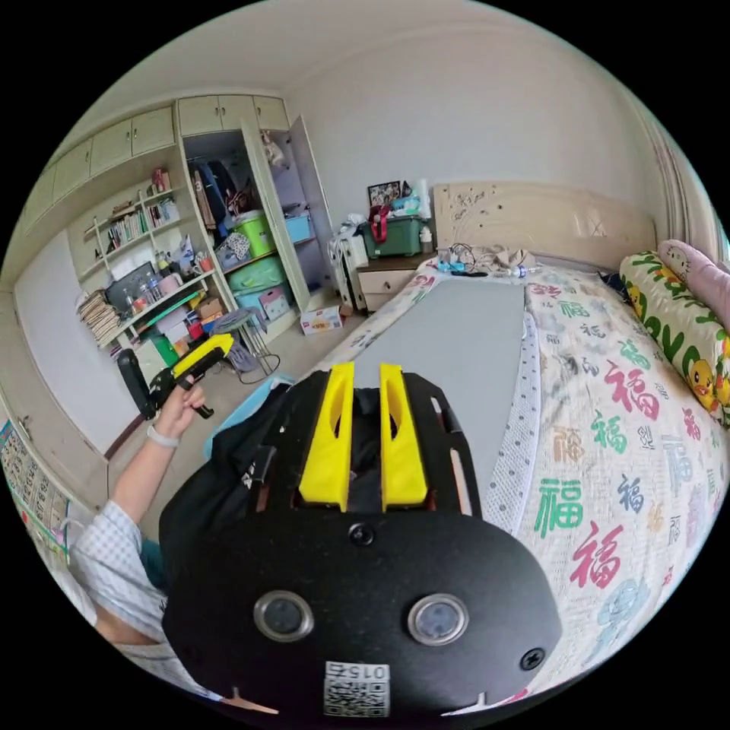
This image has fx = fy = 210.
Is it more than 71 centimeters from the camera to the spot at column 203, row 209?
yes
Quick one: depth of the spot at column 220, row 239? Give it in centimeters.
155.8 centimeters
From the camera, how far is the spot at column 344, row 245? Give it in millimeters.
1669 millimeters
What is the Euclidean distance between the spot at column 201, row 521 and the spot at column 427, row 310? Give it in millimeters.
1031 millimeters
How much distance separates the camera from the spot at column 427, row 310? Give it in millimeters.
883 millimeters
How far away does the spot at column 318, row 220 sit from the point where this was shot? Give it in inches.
83.1 inches
